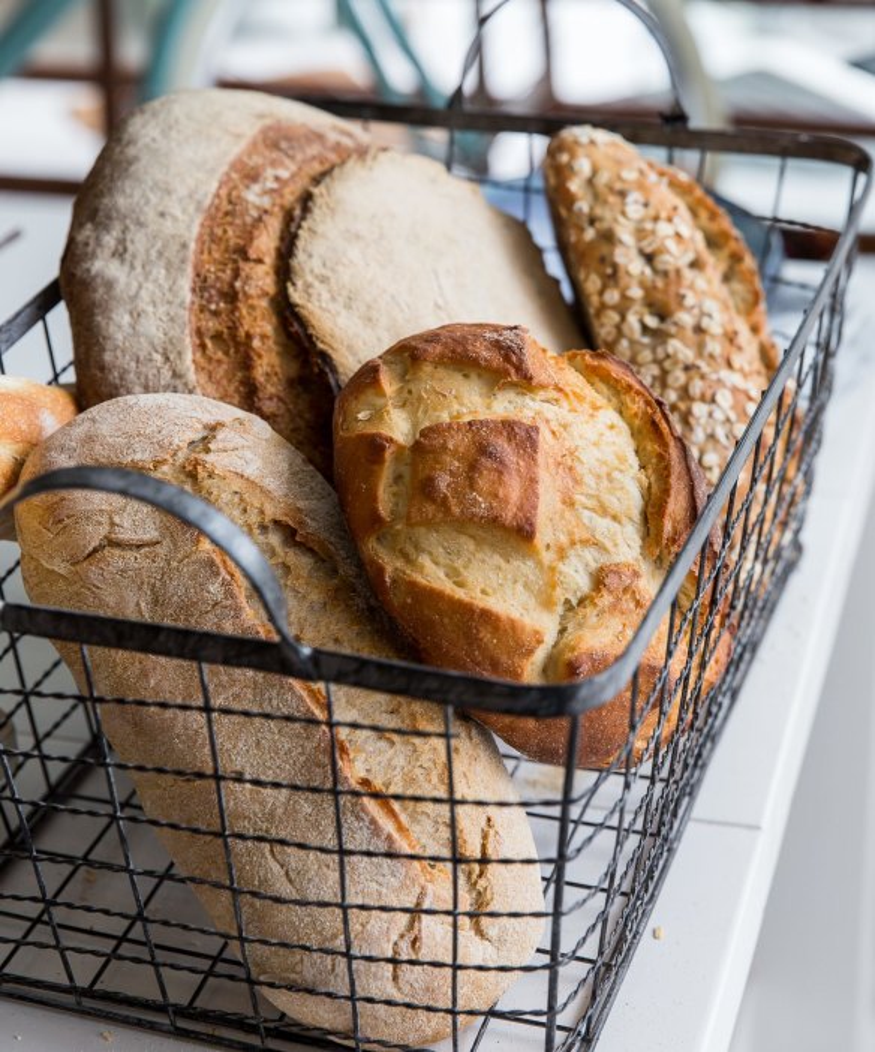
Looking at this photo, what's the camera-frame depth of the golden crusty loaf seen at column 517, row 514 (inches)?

33.7 inches

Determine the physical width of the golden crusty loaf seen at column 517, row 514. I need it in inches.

5.6 inches

